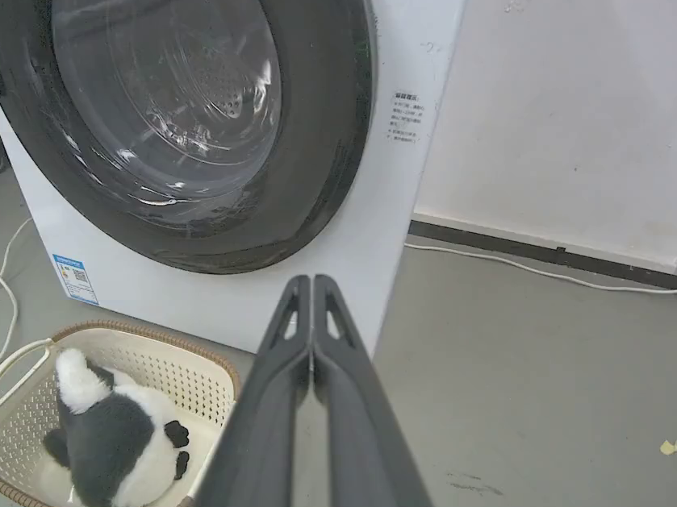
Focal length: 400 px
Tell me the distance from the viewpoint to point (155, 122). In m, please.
Approximately 0.514 metres.
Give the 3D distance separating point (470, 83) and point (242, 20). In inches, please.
Approximately 23.3 inches.
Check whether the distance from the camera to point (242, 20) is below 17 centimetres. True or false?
False.
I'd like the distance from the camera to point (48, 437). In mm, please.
Approximately 516 millimetres.
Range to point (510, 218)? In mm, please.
Approximately 1006 millimetres.
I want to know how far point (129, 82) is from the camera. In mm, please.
Approximately 489 millimetres.
